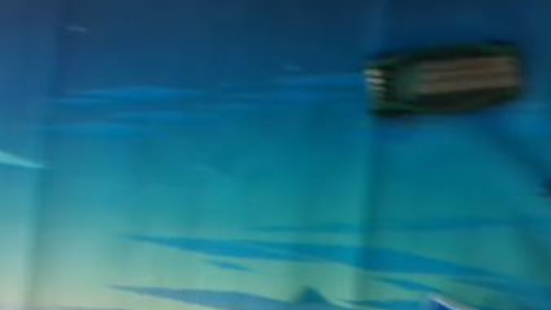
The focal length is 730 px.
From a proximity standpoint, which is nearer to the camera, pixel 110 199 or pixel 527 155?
pixel 110 199

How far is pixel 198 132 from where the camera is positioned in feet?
1.593

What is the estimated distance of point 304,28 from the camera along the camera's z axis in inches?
19.55

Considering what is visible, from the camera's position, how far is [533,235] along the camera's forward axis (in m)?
0.524

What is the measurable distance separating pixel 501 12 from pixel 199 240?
0.262 meters

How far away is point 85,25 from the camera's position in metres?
0.474

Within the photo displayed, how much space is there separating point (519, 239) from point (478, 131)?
8.3 centimetres

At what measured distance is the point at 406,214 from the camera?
509mm

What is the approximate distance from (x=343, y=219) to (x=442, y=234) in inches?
2.85

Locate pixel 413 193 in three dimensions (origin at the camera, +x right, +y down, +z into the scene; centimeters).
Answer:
(9.6, 2.7, 50.9)

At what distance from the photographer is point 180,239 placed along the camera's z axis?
484 millimetres

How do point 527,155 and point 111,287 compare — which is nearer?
point 111,287

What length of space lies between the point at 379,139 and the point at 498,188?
0.307 ft

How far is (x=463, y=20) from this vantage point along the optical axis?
20.21 inches

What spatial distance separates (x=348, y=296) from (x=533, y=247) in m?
0.140

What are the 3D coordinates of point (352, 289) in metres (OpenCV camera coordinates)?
(0.053, 0.092, 0.503)

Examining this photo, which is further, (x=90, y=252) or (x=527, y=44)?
(x=527, y=44)

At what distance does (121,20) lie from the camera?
0.478m

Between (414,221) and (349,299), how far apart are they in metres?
0.071

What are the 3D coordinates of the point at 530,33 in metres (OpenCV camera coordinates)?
(0.180, -0.086, 0.522)

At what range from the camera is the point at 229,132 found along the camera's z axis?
489mm
